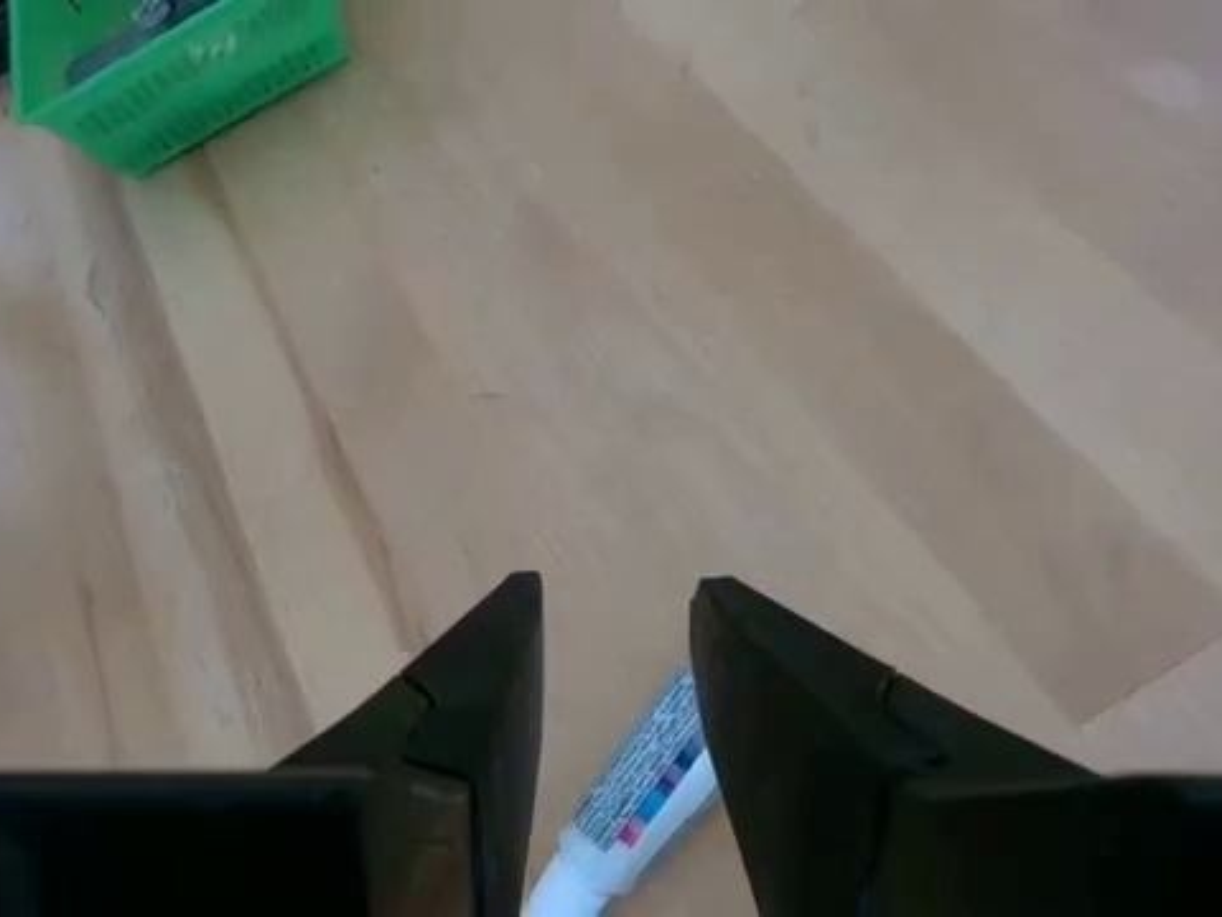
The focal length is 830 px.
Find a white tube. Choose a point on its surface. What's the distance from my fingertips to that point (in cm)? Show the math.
Where the fingertips would meet: pixel (616, 610), depth ≈ 10.9 cm
White tube: pixel (650, 790), depth ≈ 21.1 cm
Forward = object depth - fingertip depth = 21.1 - 10.9 = 10.2 cm
Right of the fingertips ≈ 1.9 cm
Down from the fingertips ≈ 6.4 cm
Straight-line distance = √(forward² + right² + down²) = √(10.2² + 1.9² + 6.4²) = 12.2 cm
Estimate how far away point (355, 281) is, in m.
0.335
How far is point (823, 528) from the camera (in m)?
0.241
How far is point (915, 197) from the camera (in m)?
0.271
